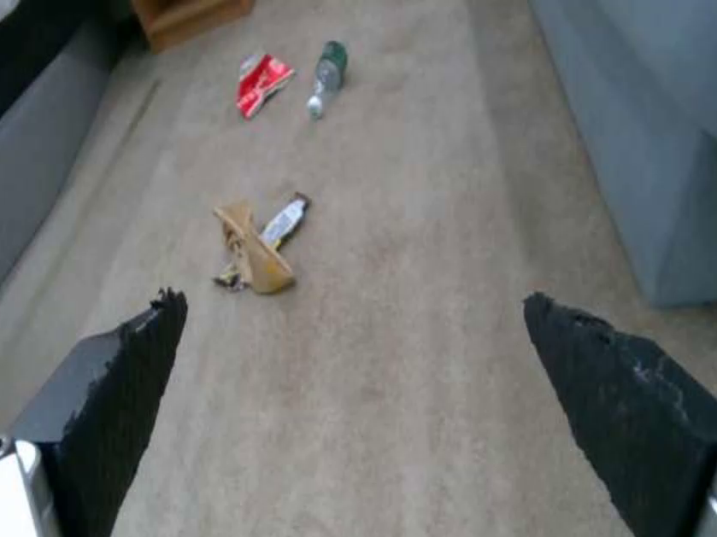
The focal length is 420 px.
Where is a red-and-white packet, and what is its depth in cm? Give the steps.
Pixel: (263, 75)
Edge pixels: (237, 99), (278, 60)
Apparent size = sqrt((278 - 237)^2 + (99 - 60)^2) = 57 px
Actual size: about 14.2 cm
Distance from the camera = focal length * actual size / apparent size = 420 * 14.2 / 57 = 104.6 cm
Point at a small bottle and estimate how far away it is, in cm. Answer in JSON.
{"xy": [329, 75], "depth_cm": 91.8}
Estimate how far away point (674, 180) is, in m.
0.38
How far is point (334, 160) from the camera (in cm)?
81.6
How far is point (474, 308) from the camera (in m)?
0.54
